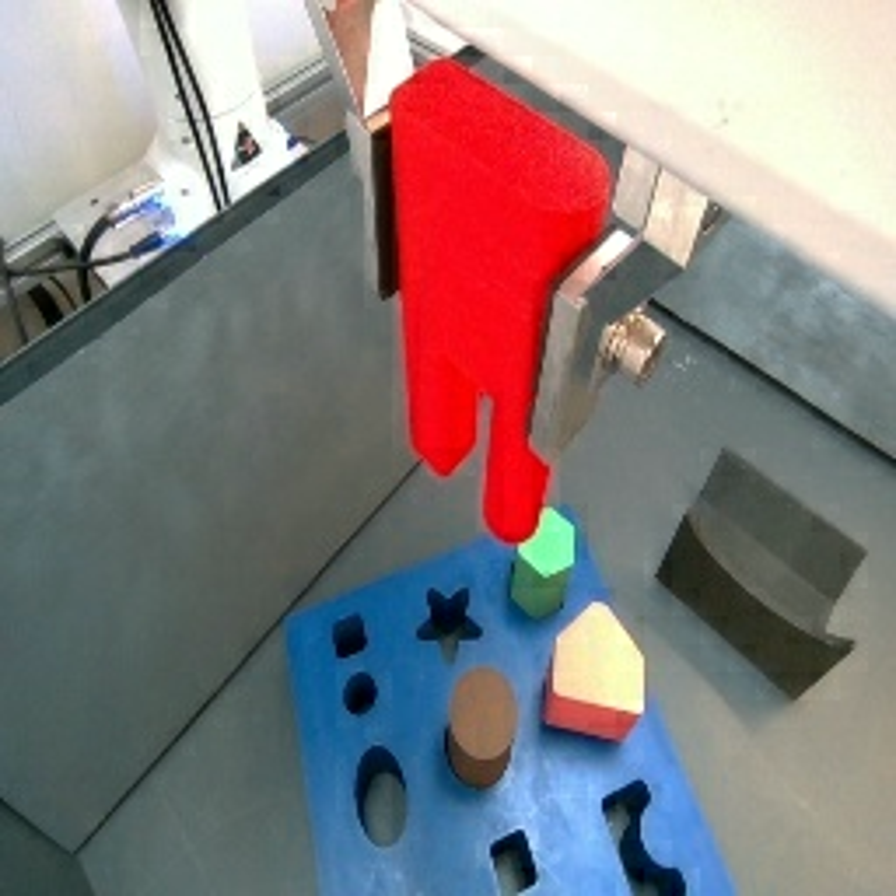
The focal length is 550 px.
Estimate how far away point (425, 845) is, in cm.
32.8
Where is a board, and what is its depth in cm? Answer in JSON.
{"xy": [376, 666], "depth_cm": 37.9}
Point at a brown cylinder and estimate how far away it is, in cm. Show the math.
Position in the image: (477, 726)
Opposite edges: (451, 724), (513, 731)
Size in pixels = √((513 − 451)² + (731 − 724)²) = 62 px
Actual size ≈ 3.6 cm
Depth = focal length × actual size ÷ size in pixels = 550 × 3.6 ÷ 62 = 31.9 cm
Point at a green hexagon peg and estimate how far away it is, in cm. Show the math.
Position in the image: (540, 561)
Opposite edges: (515, 556), (569, 569)
Size in pixels = √((569 − 515)² + (569 − 556)²) = 56 px
Actual size ≈ 3.6 cm
Depth = focal length × actual size ÷ size in pixels = 550 × 3.6 ÷ 56 = 35.4 cm
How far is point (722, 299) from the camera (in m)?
0.573
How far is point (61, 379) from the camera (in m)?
0.363
